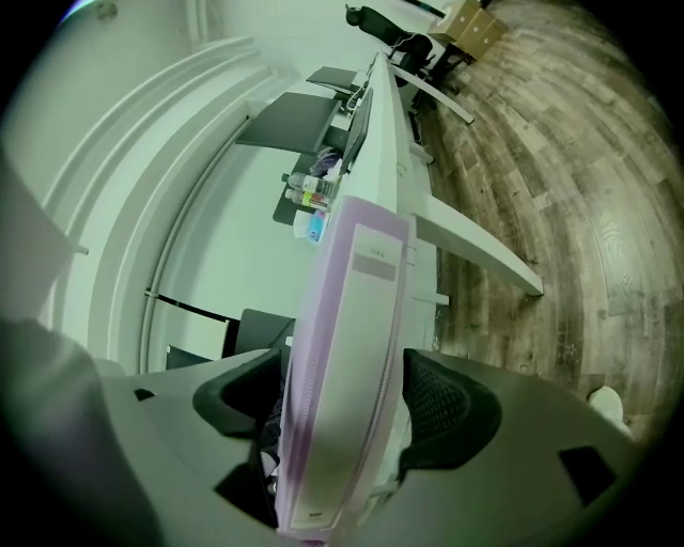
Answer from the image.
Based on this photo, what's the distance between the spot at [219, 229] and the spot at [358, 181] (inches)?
39.9 in
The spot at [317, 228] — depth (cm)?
62.8 cm
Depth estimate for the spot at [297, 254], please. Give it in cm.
95.5 cm
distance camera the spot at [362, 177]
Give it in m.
0.218 m
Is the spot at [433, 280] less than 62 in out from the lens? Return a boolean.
true
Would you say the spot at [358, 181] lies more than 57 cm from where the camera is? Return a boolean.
false
